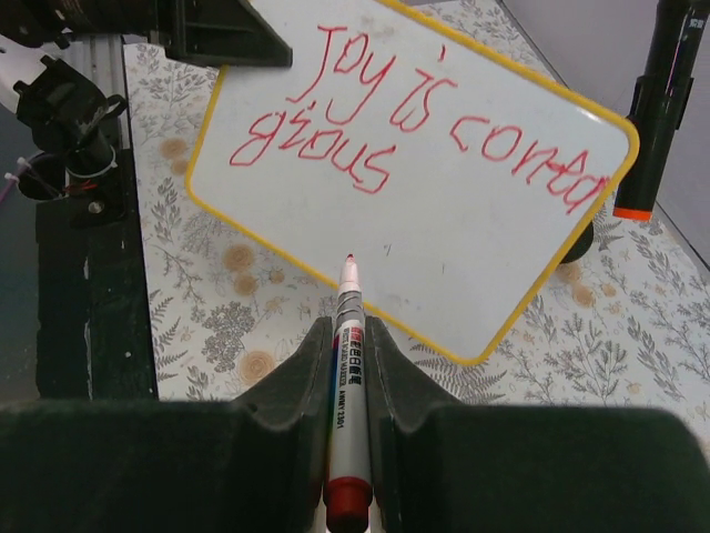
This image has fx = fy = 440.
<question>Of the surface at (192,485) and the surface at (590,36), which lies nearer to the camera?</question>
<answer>the surface at (192,485)</answer>
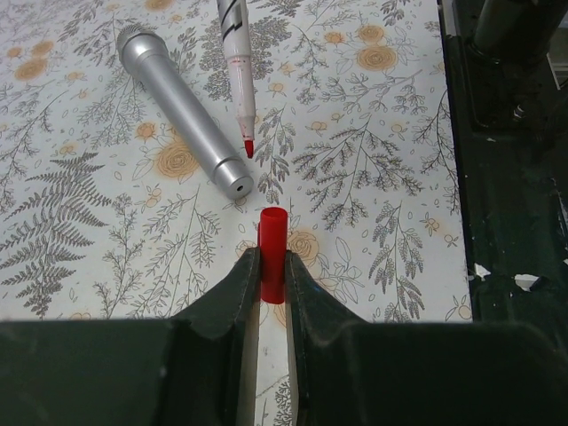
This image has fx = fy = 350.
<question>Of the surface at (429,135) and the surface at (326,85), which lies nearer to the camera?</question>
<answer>the surface at (429,135)</answer>
